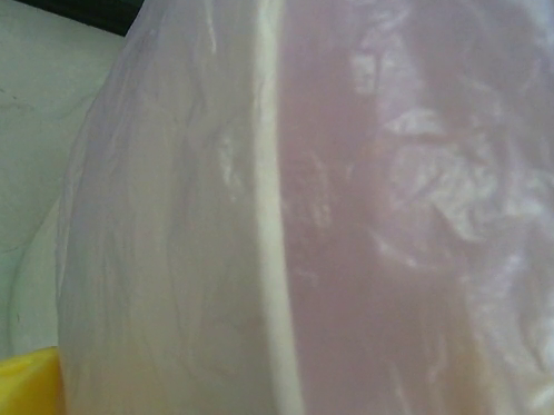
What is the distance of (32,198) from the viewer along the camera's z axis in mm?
294

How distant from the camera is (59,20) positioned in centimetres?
33.4

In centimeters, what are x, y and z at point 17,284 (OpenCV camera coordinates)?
(-17.0, 5.0, 27.6)

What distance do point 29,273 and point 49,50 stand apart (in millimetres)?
171

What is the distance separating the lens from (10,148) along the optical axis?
292mm

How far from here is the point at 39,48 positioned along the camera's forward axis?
0.319 meters

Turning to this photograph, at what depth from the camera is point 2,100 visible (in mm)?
295

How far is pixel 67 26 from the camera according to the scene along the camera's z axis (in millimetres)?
337

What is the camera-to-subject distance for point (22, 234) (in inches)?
11.22

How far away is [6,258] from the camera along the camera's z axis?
27.5cm

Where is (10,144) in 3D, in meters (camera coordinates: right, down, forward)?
(-0.186, -0.044, 0.292)

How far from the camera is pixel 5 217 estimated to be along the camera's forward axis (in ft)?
0.919

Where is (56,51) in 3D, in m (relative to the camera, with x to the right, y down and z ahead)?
(-0.172, -0.121, 0.327)
